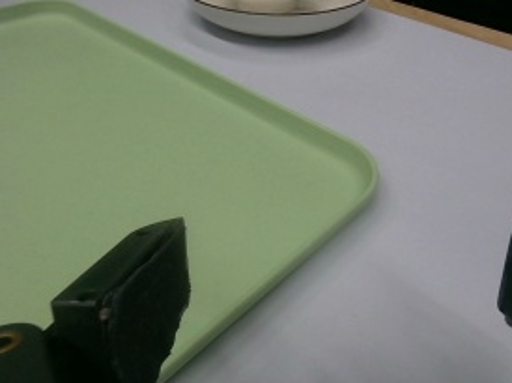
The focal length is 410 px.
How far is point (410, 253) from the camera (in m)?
0.194
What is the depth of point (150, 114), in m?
0.264
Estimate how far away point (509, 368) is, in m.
0.155
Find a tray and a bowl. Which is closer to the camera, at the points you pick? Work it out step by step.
Tray: pixel (83, 137), depth: about 24.6 cm
Bowl: pixel (314, 21), depth: about 32.6 cm
Comparison: 24.6 < 32.6
Closer to the camera: tray
